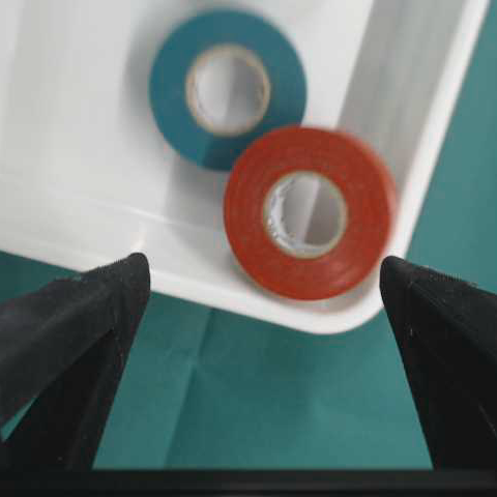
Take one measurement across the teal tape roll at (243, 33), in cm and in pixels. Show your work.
True span ~ 6.9 cm
Opposite edges: (158, 128), (288, 41)
Span in pixels = sqrt((288 - 158)**2 + (128 - 41)**2) = 156 px
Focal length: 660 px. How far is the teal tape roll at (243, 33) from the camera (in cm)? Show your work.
Depth = focal length * true span / span in pixels = 660 * 6.9 / 156 = 29.2 cm
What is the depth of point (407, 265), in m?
0.150
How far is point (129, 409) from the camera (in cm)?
34.9
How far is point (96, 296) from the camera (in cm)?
13.1
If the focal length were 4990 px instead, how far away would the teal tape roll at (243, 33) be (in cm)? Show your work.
Depth = focal length * true span / span in pixels = 4990 * 6.9 / 156 = 220.7 cm
